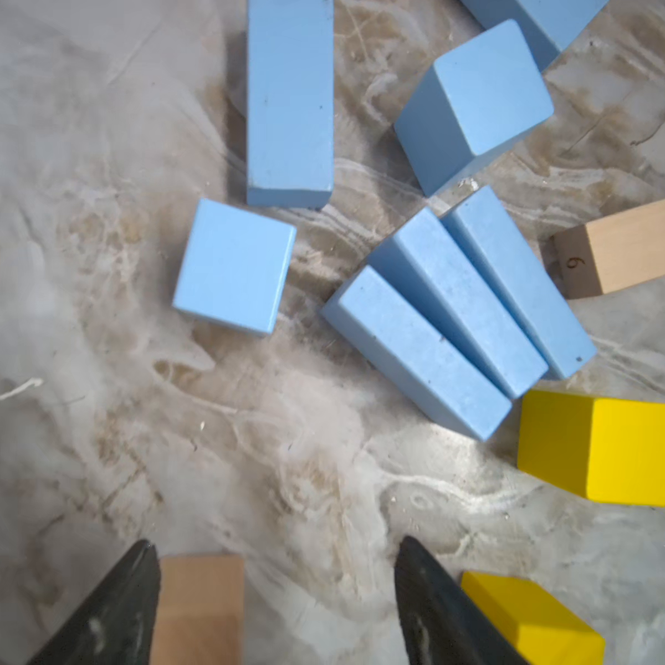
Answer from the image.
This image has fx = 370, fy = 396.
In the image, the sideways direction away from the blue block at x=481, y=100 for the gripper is left.
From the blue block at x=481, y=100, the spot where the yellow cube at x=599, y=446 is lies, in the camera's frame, 4 cm to the right, 10 cm down and 0 cm forward.
